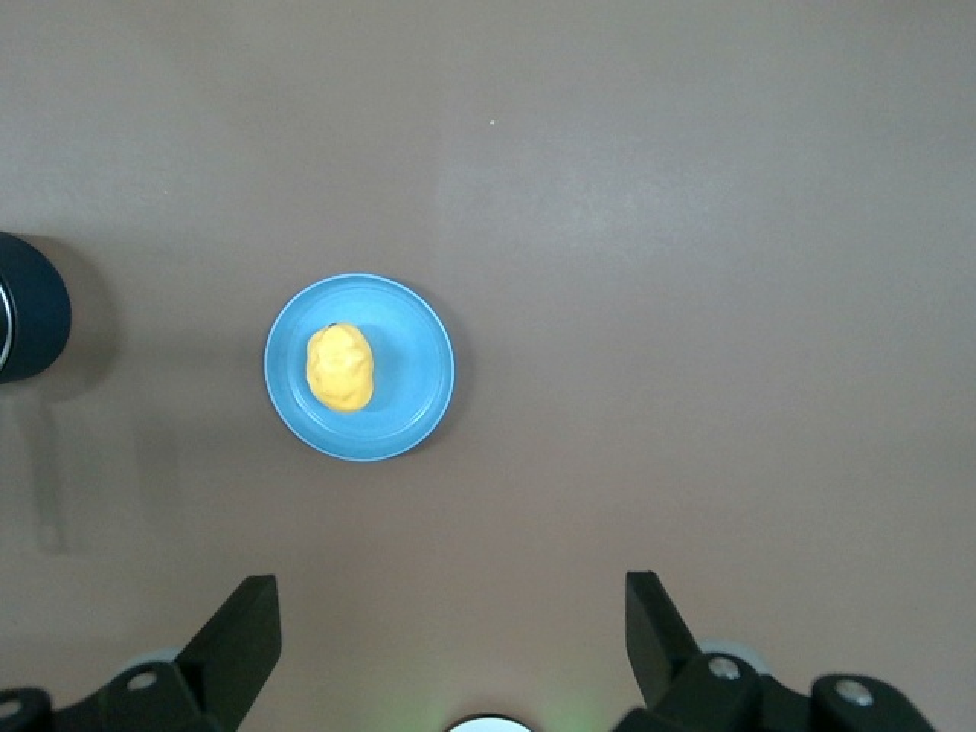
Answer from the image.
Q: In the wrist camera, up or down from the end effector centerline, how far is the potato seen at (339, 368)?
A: 1.2 cm up
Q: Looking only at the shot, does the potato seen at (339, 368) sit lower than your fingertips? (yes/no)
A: No
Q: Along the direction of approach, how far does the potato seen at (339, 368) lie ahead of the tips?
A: About 41.9 cm
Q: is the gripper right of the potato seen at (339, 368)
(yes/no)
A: Yes
